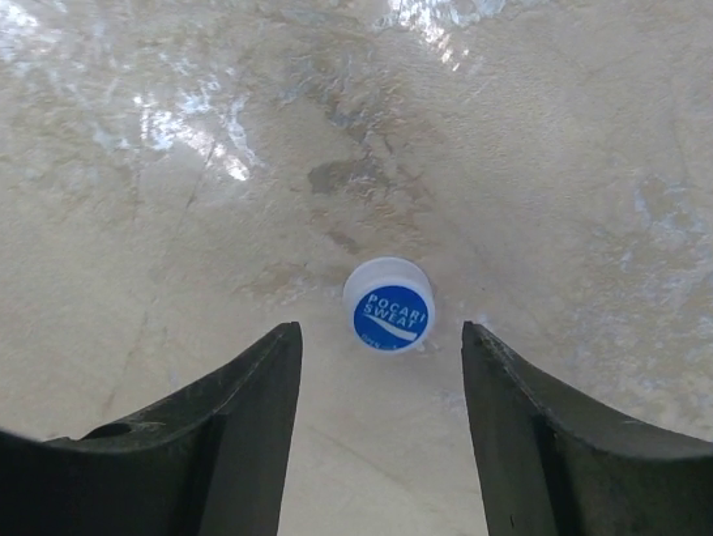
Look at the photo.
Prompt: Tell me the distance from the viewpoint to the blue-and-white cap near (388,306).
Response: Along the camera's viewing axis, the blue-and-white cap near (388,306) is 16.6 cm out.

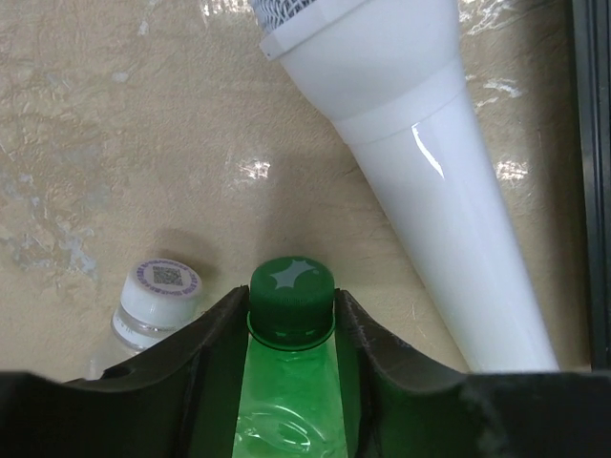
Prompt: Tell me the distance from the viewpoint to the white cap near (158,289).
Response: Along the camera's viewing axis, the white cap near (158,289) is 14.0 cm out.

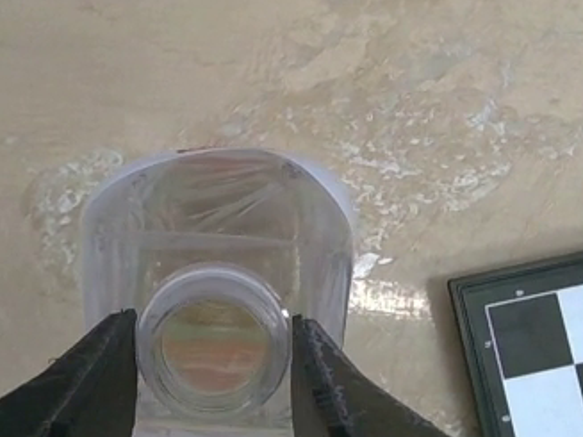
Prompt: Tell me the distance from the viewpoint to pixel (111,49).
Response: Along the camera's viewing axis, pixel (111,49) is 36.0 cm out.

